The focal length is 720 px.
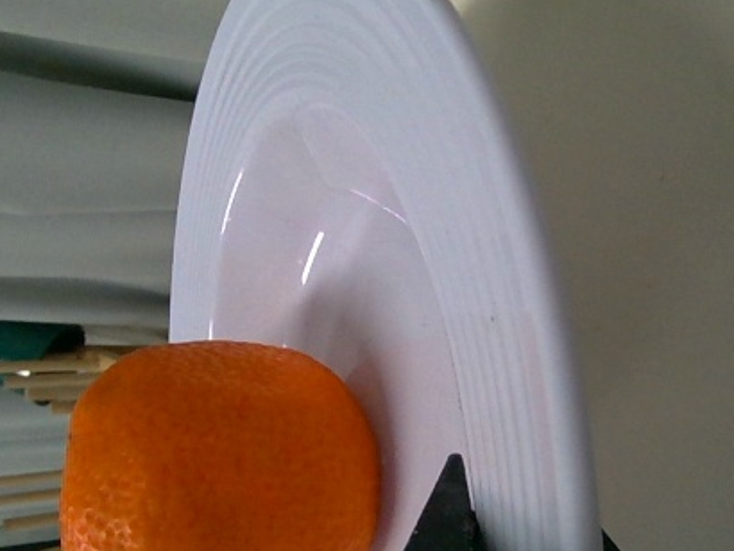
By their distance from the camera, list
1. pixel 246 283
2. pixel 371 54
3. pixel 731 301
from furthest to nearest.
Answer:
pixel 246 283 > pixel 731 301 > pixel 371 54

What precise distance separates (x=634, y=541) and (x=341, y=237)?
97mm

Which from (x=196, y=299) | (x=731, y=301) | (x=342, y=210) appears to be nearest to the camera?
(x=731, y=301)

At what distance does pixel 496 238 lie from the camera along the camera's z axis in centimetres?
6.9

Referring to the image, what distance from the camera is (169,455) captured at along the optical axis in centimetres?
13.7

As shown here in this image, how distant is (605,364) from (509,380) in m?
0.090

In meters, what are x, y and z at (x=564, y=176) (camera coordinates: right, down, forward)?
(0.046, -0.023, 0.164)

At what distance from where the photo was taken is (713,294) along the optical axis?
127 mm

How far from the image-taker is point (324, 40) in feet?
0.407

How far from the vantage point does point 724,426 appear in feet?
0.408

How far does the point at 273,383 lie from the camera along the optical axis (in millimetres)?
155

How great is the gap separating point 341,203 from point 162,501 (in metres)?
0.079

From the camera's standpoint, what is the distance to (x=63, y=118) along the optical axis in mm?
341

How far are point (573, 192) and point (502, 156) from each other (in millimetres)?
99

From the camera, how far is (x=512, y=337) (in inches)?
2.70

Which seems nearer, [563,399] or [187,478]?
[563,399]

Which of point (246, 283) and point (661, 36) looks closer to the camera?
point (661, 36)

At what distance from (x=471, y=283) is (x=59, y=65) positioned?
0.313 metres

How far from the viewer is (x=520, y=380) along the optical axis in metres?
0.068

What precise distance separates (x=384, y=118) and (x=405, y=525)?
0.307 ft

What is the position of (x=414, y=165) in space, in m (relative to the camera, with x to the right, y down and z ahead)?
(0.006, -0.013, 0.087)

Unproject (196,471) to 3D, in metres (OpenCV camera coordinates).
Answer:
(-0.032, 0.037, 0.136)

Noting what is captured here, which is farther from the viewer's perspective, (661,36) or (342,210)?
(342,210)
